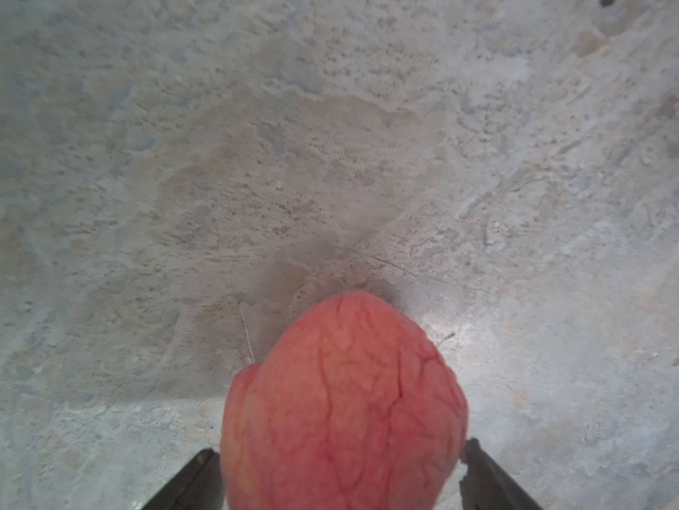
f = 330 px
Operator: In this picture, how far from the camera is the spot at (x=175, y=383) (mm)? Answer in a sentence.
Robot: The camera sees the spot at (x=175, y=383) at a depth of 102 mm.
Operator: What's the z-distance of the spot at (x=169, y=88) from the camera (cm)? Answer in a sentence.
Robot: The camera is separated from the spot at (x=169, y=88) by 8.3 cm.
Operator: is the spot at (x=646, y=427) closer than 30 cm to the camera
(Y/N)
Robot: Y.
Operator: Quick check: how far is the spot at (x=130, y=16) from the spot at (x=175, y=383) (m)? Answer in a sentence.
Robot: As the crow flies, the spot at (x=130, y=16) to the spot at (x=175, y=383) is 0.093 m.
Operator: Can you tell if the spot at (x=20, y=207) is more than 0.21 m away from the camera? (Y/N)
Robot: N.
